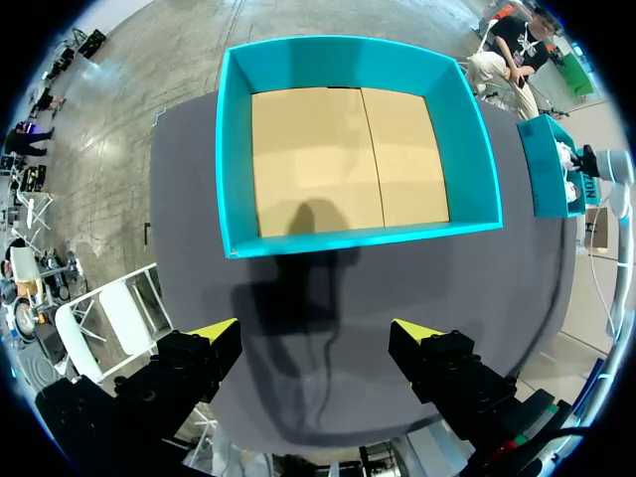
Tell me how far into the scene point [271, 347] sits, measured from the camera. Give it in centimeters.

36.2

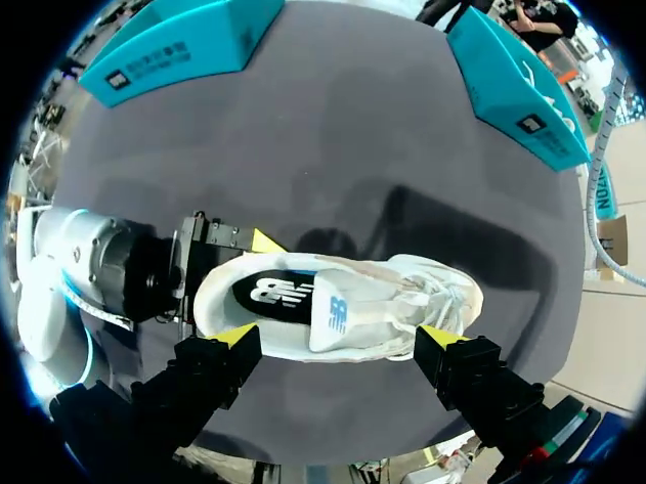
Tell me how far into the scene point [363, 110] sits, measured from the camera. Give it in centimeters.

25.3

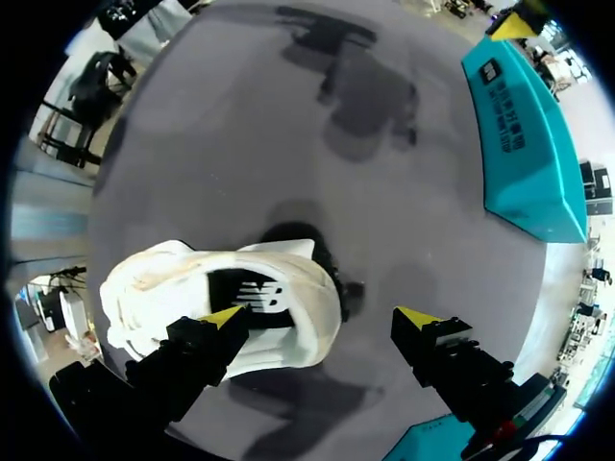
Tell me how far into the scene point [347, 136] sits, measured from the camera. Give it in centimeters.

20.9

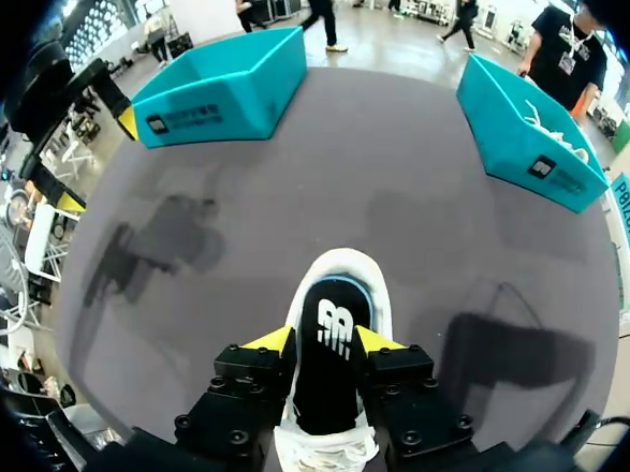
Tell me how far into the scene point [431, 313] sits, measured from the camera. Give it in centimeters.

24.1

